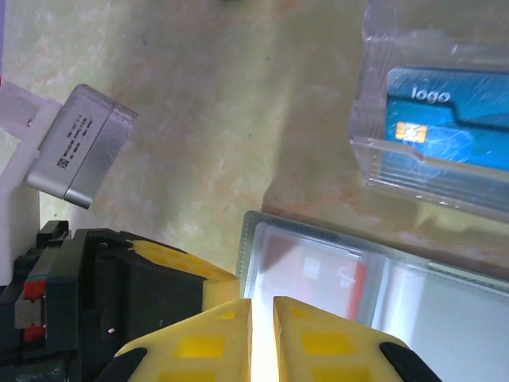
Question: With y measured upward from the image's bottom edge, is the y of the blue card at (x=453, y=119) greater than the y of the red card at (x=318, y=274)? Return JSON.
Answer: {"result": "yes"}

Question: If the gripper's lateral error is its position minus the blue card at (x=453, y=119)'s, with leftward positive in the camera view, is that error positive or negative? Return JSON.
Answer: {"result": "positive"}

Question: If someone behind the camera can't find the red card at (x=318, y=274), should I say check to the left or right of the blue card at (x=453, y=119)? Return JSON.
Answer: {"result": "left"}

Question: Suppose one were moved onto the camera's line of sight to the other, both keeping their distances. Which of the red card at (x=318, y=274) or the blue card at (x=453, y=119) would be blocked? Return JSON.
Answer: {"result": "the red card"}

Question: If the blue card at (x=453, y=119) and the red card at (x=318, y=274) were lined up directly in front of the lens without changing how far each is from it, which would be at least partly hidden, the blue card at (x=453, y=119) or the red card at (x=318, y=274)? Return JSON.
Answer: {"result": "the red card"}

